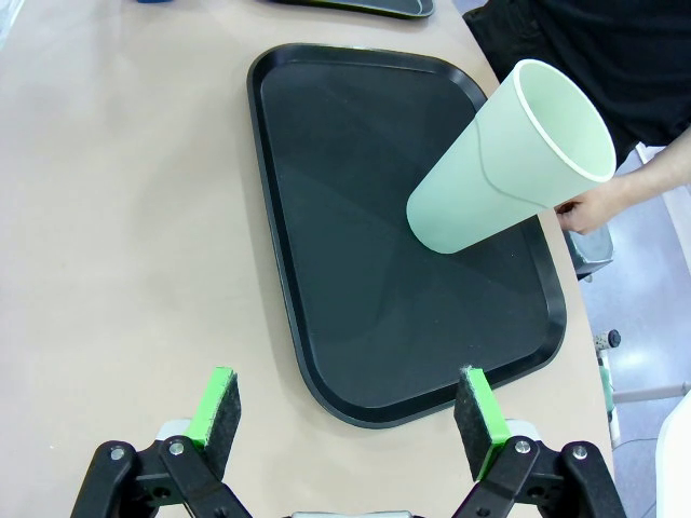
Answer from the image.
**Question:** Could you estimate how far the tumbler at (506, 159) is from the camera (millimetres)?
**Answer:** 204 millimetres

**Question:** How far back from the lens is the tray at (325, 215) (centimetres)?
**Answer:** 30.2 centimetres

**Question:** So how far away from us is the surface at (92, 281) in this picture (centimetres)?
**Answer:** 23.4 centimetres

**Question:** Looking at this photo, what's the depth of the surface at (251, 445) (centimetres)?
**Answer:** 23.8 centimetres

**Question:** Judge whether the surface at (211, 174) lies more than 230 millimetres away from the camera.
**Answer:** yes

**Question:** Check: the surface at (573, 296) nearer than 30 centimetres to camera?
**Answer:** no

